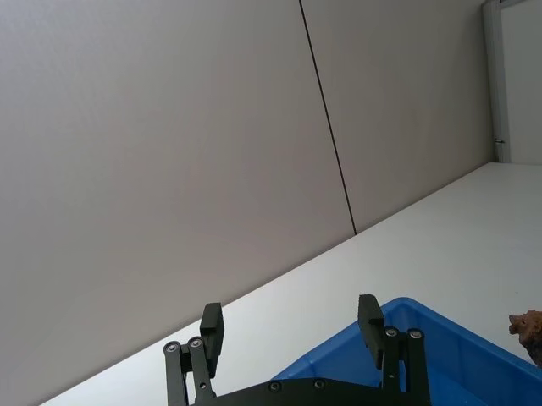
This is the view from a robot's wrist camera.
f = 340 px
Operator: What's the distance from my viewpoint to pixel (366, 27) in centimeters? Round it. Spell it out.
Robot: fifty-nine centimetres
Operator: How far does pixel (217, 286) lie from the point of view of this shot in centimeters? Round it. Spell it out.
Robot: fifty-three centimetres
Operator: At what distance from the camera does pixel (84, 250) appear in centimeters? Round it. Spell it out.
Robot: forty-four centimetres
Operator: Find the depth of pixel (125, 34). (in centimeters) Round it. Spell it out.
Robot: forty-three centimetres
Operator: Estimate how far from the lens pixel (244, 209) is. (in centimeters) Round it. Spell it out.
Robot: fifty-four centimetres
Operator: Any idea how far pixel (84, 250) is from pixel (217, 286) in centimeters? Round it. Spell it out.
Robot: twenty centimetres
